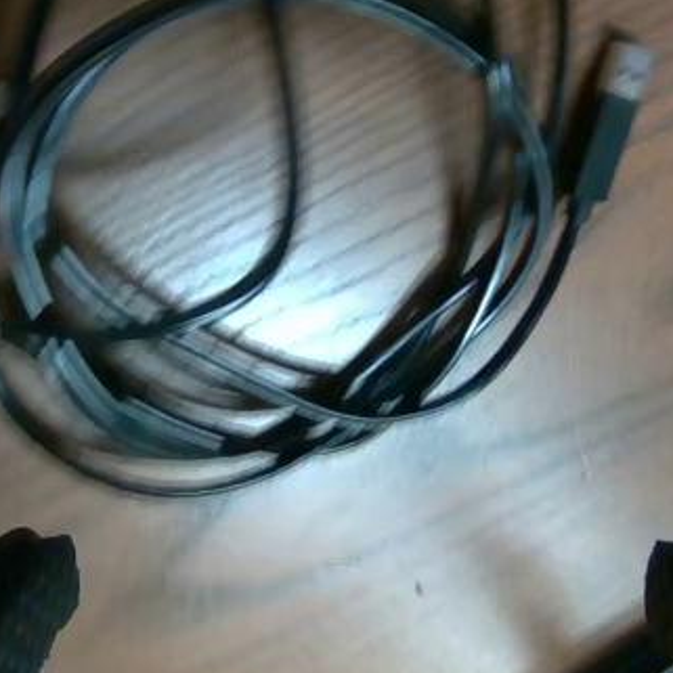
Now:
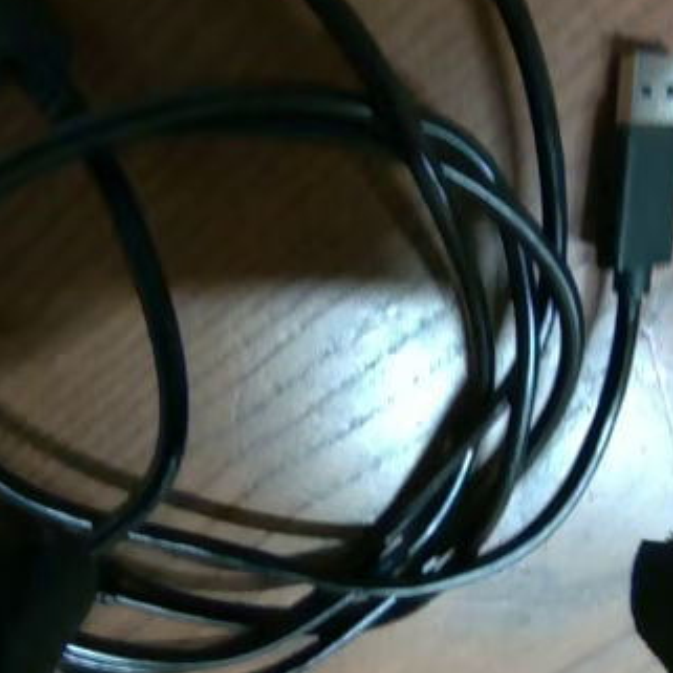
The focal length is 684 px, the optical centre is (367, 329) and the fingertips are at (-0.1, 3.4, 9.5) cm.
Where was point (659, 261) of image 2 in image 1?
[600, 199]
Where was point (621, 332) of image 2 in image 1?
[562, 249]
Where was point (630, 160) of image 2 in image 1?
[599, 117]
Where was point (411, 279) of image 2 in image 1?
[426, 173]
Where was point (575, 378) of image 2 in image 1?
[520, 279]
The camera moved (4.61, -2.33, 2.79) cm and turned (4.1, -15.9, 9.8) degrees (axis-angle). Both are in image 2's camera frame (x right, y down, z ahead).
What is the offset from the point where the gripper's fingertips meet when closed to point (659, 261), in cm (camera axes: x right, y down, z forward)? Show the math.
In image 1: (600, 199)
Lens distortion: small
Corrected for the turn = (600, 199) rotated by (-4.1, 15.9, -9.8) degrees = (808, 174)
Parallax in x = 808 − 659 = 149 px
Pixels from centre = 808 − 367 = 441 px
Depth = (focal length × move right − pixels from centre × move ahead) / parallax = (684 × 4.61 − 441 × 2.79) / 149 = (3153.24 − 1230.39) / 149 = 1922.85 / 149 = 12.9 cm
Right of the camera = (x − centre x) × depth / focal length = (659 − 367) × 12.9 / 684 = 5.5 cm
Down from the camera = (y − centre y) × depth / focal length = (261 − 329) × 12.9 / 684 = -1.3 cm
Offset = (right, down, depth) − fingertips = (5.5, -1.3, 12.9) − (-0.1, 3.4, 9.5) = (5.6, -4.7, 3.4) cm
Is that point where the fingertips would close? no
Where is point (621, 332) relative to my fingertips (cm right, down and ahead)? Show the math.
In image 1: (562, 249)
Lens distortion: small
Corrected for the turn = (562, 249) rotated by (-4.1, 15.9, -9.8) degrees = (772, 238)
Parallax in x = 772 − 621 = 151 px
Pixels from centre = 772 − 367 = 405 px
Depth = (focal length × move right − pixels from centre × move ahead) / parallax = (684 × 4.61 − 405 × 2.79) / 151 = (3153.24 − 1129.95) / 151 = 2023.29 / 151 = 13.4 cm
Right of the camera = (x − centre x) × depth / focal length = (621 − 367) × 13.4 / 684 = 5.0 cm
Down from the camera = (y − centre y) × depth / focal length = (332 − 329) × 13.4 / 684 = 0.1 cm
Offset = (right, down, depth) − fingertips = (5.0, 0.1, 13.4) − (-0.1, 3.4, 9.5) = (5.1, -3.3, 3.9) cm
Is that point where the fingertips would close? no
